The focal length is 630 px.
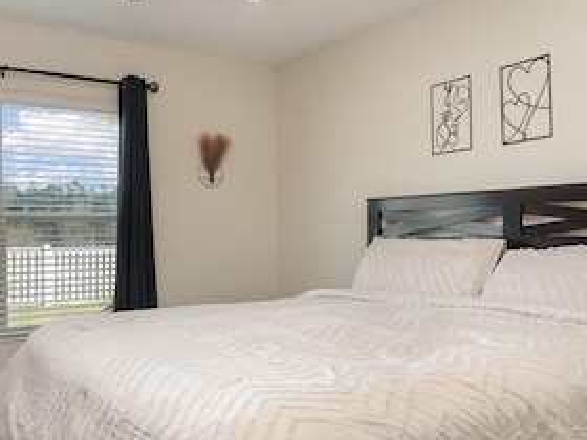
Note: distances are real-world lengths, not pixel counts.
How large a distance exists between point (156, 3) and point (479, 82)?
5.86 ft

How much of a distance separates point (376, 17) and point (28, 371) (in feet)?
8.91

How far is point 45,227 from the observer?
3.88 metres

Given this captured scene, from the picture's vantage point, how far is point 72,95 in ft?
13.0

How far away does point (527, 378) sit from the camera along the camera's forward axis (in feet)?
4.96

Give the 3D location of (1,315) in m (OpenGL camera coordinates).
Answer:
(-1.72, -0.57, -3.73)

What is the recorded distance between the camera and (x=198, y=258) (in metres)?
4.40

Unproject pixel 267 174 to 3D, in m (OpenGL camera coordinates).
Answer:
(-0.19, 0.33, -4.75)

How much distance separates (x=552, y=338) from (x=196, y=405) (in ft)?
3.70

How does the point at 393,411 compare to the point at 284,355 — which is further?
the point at 284,355

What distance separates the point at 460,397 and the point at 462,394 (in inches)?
0.5

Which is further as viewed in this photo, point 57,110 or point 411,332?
point 57,110

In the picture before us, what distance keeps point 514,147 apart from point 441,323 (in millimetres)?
1238

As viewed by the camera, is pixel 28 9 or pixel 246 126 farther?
pixel 246 126

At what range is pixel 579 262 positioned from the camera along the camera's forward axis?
2.44 meters

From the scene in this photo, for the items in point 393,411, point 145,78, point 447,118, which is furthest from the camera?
point 145,78

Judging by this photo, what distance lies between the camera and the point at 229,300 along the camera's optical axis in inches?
177

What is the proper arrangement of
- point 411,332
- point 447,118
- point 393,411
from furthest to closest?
point 447,118 > point 411,332 > point 393,411

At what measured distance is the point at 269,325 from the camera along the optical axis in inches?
86.4

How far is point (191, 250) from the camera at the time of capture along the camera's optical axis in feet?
14.3

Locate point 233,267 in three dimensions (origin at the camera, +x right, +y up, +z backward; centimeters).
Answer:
(-43, -35, -456)

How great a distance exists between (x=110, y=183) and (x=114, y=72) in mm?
717

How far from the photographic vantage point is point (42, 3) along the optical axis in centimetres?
348
